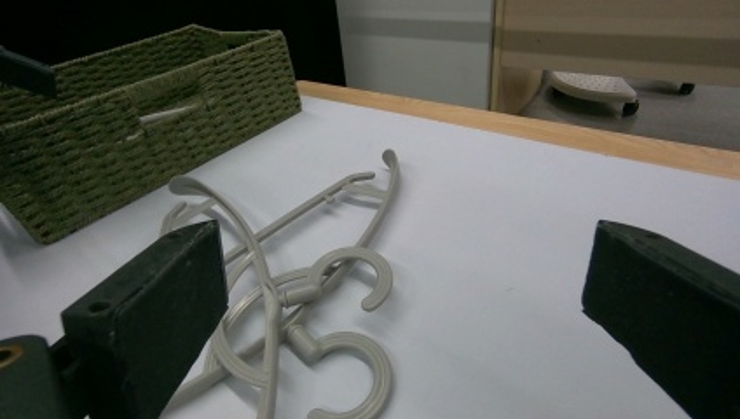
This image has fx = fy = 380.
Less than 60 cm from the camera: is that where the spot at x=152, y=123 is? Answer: Yes
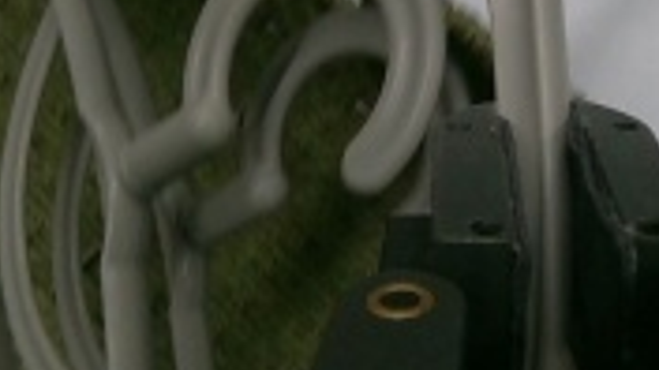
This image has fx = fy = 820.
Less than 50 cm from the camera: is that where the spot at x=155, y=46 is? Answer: Yes
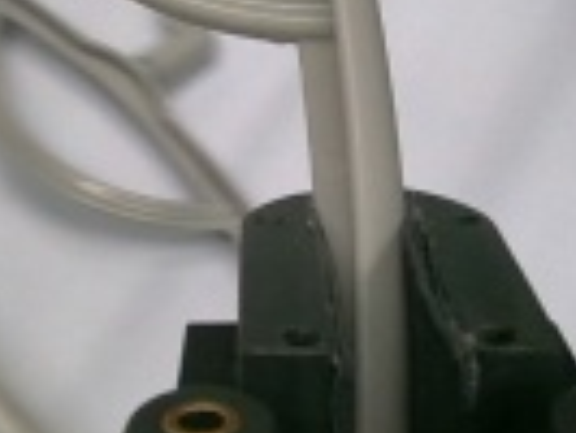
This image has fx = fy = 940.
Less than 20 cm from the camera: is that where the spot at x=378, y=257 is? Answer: Yes
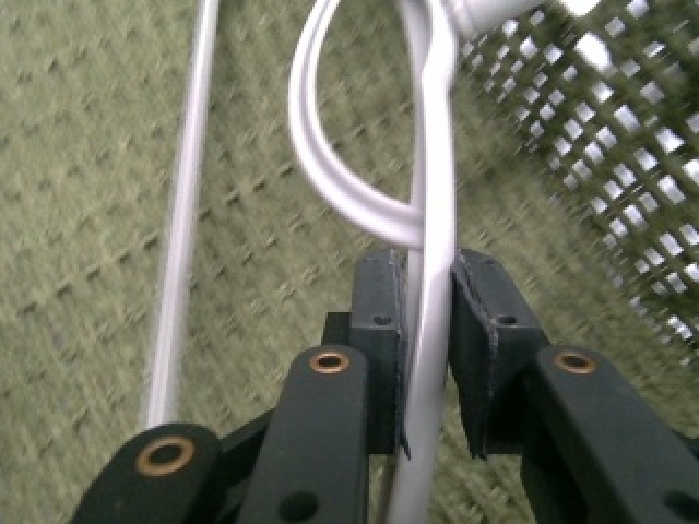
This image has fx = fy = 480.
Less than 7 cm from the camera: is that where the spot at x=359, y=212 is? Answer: No
